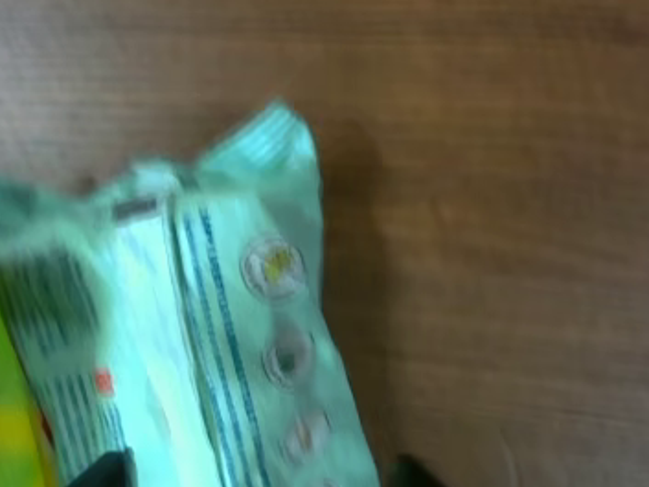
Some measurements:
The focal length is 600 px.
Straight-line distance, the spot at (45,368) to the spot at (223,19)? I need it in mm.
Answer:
The distance is about 88 mm.
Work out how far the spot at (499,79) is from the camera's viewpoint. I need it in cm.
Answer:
Maybe 13.4 cm.
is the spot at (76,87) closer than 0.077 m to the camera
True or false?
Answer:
False
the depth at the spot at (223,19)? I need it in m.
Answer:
The camera is 0.138 m from the spot at (223,19).
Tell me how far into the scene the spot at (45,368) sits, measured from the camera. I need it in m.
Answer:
Looks like 0.121 m.
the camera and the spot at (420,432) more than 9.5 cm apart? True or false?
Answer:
True
